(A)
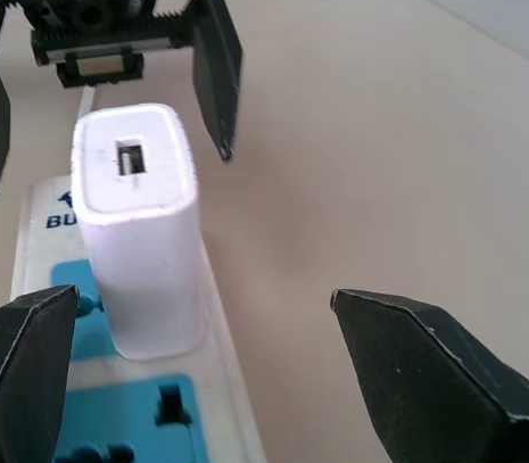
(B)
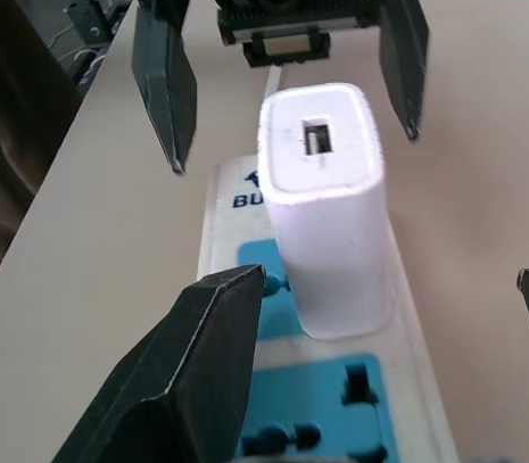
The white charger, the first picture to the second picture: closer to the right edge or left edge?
Right edge.
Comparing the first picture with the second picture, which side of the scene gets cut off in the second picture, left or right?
Right.
